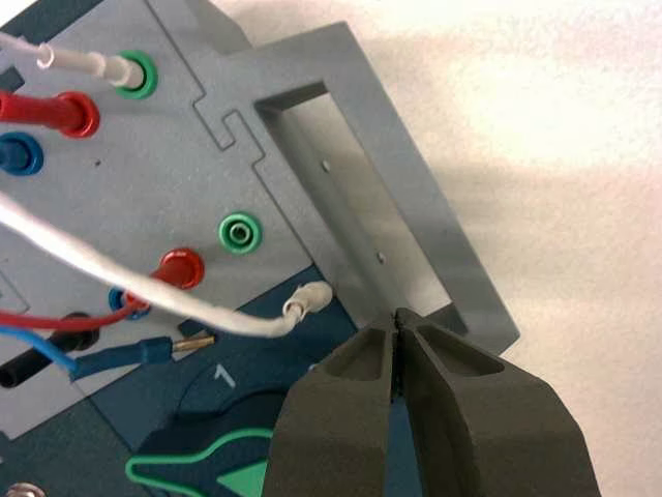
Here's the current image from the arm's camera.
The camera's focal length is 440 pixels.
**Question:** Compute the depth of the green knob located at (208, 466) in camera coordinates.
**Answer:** 6 inches

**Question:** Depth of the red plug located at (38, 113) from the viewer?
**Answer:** 5 inches

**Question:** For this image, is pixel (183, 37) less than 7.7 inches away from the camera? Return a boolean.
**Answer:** true

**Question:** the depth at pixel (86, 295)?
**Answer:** 6 inches

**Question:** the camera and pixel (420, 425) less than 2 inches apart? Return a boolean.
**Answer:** false

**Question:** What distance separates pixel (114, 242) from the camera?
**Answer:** 6 inches

